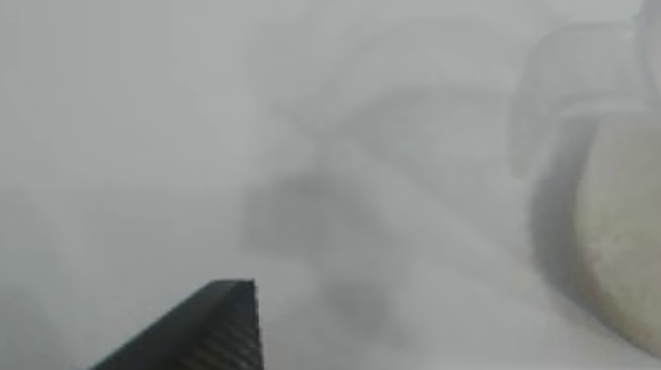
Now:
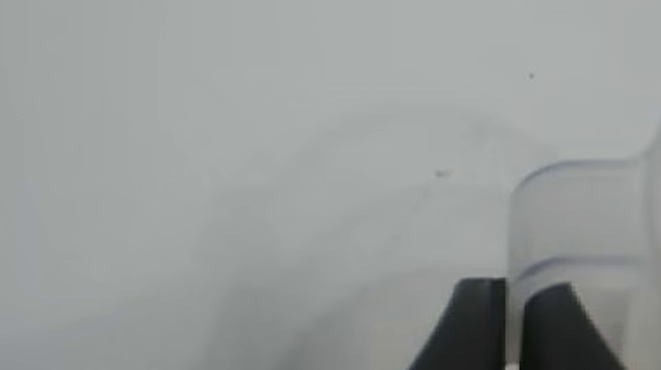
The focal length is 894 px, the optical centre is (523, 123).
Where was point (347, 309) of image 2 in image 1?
[304, 93]
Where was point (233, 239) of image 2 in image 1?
[209, 27]
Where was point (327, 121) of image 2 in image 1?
out of view
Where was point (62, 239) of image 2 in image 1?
[59, 12]
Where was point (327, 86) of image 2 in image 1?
out of view
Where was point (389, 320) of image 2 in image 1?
[339, 104]
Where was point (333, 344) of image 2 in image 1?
[292, 119]
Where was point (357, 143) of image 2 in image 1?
out of view
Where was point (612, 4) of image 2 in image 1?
out of view
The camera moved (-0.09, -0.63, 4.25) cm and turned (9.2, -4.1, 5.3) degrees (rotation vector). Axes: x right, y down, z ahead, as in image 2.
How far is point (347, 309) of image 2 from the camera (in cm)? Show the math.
In image 1: (304, 93)
Lens distortion: small
Corrected for the turn = (304, 93) rotated by (-9.2, 4.1, -5.3) degrees = (374, 254)
Shift in y = 254 - 309 = -55 px
Pixels from centre = 254 - 123 = 131 px
Depth = (focal length * move down - pixels from centre * move ahead) / shift = (894 * (-0.63) - 131 * 4.25) / (-55) = (-563.22 - 556.75) / (-55) = -1119.97 / (-55) = 20.4 cm
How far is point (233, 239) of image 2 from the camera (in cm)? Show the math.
In image 1: (209, 27)
Lens distortion: small
Corrected for the turn = (209, 27) rotated by (-9.2, 4.1, -5.3) degrees = (279, 197)
Shift in x = 279 - 233 = 46 px
Pixels from centre = 279 - 523 = -244 px
Depth = (focal length * move right - pixels from centre * move ahead) / shift = (894 * (-0.09) - (-244) * 4.25) / 46 = (-80.46 - (-1037)) / 46 = 956.54 / 46 = 20.8 cm
